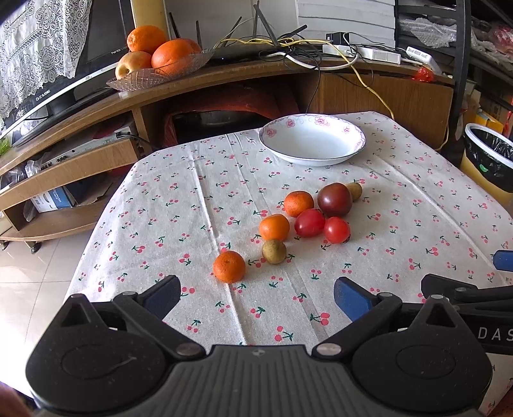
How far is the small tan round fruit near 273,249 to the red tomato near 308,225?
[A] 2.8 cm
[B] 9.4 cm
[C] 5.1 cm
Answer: C
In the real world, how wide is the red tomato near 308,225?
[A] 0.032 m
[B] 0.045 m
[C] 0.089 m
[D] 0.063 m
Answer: A
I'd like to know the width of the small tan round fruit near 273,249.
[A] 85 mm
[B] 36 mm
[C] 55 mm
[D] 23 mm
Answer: D
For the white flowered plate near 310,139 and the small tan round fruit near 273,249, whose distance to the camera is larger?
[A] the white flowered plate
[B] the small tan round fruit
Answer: A
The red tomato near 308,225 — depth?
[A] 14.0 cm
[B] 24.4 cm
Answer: B
